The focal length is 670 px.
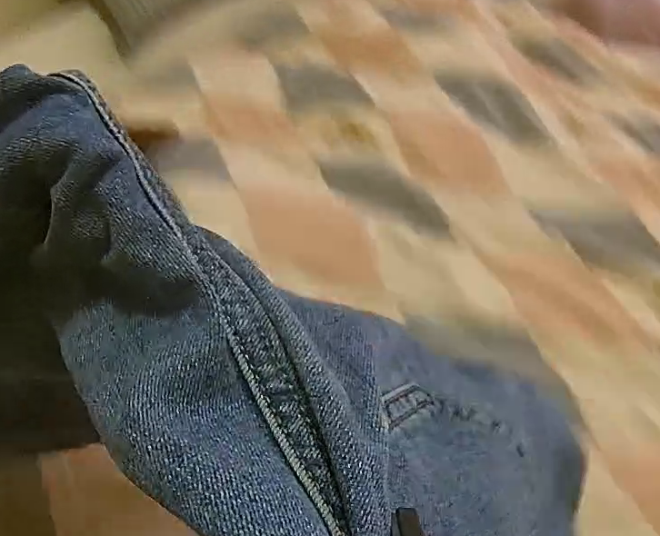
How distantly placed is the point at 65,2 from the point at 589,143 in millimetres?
971

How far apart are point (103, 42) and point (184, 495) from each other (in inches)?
44.45

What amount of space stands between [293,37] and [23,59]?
453 millimetres

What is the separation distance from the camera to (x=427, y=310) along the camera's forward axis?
66.4cm

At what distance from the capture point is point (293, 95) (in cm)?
98.2

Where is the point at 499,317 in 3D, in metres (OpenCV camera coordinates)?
(0.168, 0.047, 0.662)

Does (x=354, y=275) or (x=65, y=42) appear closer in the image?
(x=354, y=275)

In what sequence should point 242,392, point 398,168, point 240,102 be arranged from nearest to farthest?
point 242,392
point 398,168
point 240,102

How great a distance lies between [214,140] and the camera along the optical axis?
889 mm

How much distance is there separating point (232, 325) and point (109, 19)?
44.56 inches

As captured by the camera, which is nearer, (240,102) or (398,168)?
(398,168)

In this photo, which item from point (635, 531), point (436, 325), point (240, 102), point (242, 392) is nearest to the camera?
point (242, 392)

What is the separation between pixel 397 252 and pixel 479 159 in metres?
0.219

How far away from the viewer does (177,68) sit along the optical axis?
106.9 cm

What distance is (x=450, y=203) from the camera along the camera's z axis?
0.800 m

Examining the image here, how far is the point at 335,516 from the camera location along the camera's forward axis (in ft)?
0.327

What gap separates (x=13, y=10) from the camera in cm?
109.9

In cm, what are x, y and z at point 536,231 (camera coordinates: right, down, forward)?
(23.8, -4.7, 76.6)

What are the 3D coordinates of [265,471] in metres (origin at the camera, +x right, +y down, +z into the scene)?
(-0.010, 0.031, 0.101)

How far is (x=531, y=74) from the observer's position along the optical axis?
101.7 centimetres

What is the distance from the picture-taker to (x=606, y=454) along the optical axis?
532mm

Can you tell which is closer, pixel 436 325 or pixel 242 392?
pixel 242 392

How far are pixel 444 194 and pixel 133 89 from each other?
0.533 metres
